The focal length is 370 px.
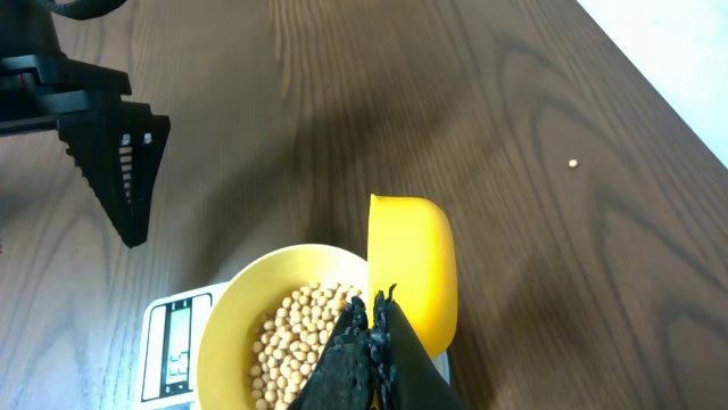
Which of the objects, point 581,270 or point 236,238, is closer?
point 581,270

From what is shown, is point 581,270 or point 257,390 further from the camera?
point 581,270

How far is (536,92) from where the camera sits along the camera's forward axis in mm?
364

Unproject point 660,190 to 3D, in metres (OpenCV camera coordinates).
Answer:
(0.246, -0.010, 0.300)

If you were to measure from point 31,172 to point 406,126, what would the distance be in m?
0.412

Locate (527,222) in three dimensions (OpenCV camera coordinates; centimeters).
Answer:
(13.7, 1.6, 30.2)

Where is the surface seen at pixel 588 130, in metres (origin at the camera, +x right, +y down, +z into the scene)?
(0.209, -0.067, 0.336)

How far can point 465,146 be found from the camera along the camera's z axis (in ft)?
1.132

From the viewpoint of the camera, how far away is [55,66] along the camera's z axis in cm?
17.3

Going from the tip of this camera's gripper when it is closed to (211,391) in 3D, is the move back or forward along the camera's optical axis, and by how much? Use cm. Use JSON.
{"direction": "forward", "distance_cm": 10.7}

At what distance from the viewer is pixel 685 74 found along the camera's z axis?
31.9 cm

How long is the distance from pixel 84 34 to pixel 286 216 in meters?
0.445

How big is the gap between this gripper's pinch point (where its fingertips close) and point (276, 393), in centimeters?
16.0

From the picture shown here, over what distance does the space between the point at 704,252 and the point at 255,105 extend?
422 millimetres

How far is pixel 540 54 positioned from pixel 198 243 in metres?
0.393

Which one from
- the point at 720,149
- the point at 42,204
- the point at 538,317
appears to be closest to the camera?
the point at 538,317

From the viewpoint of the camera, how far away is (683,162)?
0.310 m

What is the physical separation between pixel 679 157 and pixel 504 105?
0.497ft

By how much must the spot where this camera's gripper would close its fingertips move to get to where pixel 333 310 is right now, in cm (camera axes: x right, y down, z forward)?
(-1.7, 3.5, 14.5)

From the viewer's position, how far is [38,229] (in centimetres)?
36.5

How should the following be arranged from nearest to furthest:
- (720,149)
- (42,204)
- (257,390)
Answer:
1. (257,390)
2. (720,149)
3. (42,204)

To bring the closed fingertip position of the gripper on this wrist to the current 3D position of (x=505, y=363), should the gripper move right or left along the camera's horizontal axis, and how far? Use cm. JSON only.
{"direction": "right", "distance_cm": 10.1}

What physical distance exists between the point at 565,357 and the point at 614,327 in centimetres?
4.2

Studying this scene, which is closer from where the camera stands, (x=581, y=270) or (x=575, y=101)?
(x=581, y=270)

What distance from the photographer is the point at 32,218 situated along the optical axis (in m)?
0.373

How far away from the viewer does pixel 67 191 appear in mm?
383

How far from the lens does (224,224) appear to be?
339 millimetres
